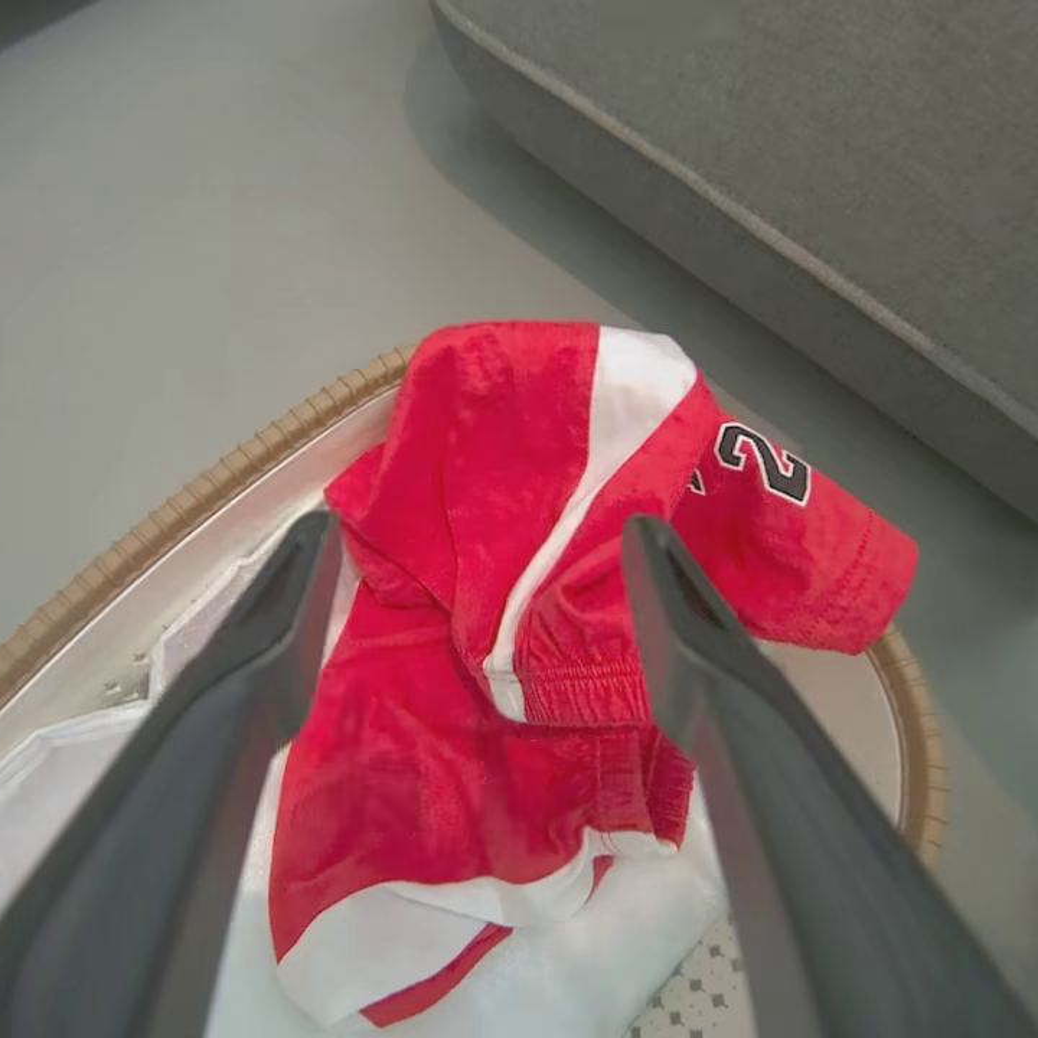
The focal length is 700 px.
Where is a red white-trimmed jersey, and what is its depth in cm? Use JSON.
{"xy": [463, 434], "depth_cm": 24.4}
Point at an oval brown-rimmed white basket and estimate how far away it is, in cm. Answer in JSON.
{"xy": [117, 560], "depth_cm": 20.2}
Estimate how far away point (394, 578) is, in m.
0.274
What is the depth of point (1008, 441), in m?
0.321
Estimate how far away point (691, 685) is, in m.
0.082
